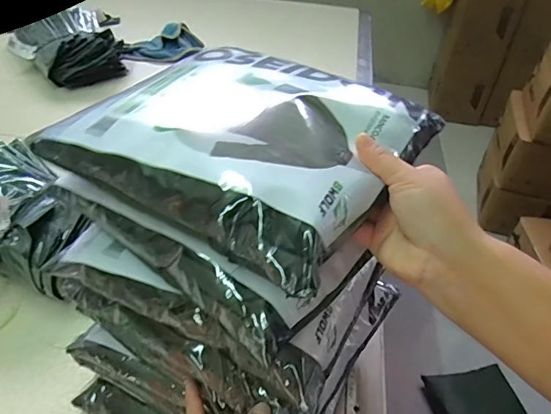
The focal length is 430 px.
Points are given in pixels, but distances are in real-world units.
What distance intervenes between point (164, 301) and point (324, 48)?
1859 millimetres

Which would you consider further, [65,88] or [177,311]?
[65,88]

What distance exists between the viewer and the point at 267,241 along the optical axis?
0.909 feet

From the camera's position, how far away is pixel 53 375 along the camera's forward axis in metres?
0.581

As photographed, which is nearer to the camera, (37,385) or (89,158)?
(89,158)

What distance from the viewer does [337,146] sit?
0.335 meters

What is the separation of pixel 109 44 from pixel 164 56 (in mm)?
203

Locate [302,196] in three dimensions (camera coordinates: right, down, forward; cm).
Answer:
(1.8, -0.7, 28.6)

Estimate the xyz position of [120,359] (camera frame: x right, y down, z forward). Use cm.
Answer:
(-16.7, 16.4, 46.8)

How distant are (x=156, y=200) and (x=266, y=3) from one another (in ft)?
6.674

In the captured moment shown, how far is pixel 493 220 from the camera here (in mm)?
2136

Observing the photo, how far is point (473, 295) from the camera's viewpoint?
27.5 centimetres

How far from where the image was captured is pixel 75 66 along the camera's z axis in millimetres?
1168

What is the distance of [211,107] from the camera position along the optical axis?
36.1cm

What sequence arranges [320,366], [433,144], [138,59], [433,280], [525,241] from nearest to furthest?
[433,280] → [320,366] → [138,59] → [525,241] → [433,144]

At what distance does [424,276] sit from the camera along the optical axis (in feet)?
0.959

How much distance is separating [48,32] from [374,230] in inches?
51.82

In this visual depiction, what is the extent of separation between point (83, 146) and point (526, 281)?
0.325 metres

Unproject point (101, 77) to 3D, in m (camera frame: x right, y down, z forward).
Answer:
(-0.483, -0.357, 1.202)

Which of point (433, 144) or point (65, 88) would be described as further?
point (433, 144)

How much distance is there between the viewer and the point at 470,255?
27.6cm

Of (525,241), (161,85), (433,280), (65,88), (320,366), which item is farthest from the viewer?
(525,241)

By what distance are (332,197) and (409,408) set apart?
1.454 m
